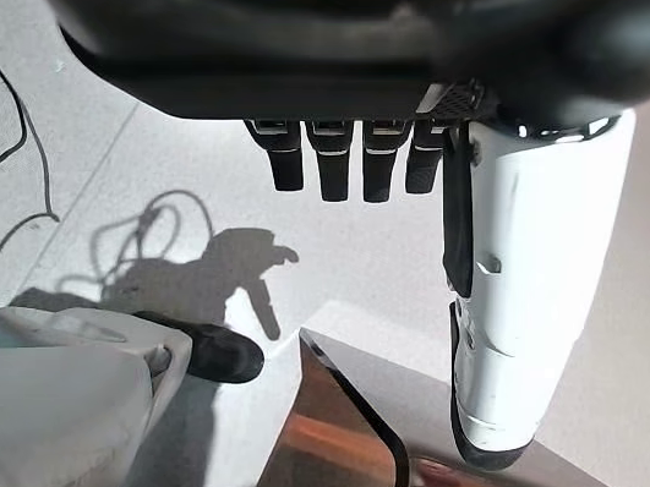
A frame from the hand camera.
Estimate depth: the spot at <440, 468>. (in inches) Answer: approximately 9.1 in
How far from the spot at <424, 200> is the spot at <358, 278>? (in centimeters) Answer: approximately 19.7 cm
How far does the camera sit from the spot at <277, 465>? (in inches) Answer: approximately 21.5 in
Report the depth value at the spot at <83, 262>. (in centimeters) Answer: approximately 53.1 cm
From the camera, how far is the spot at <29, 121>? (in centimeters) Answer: approximately 54.5 cm
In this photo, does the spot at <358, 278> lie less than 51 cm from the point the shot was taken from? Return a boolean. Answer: false
